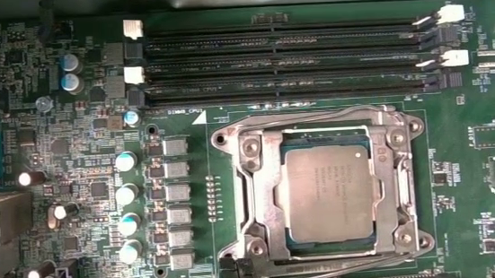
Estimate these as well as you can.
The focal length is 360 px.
I'd like the distance from the camera to the cpu near (x=328, y=195).
Answer:
161 millimeters.
Planning a pinch grasp: is the cpu near (x=328, y=195) narrower than the 80 millimeters finger gap? Yes or no?
Answer:
Yes.
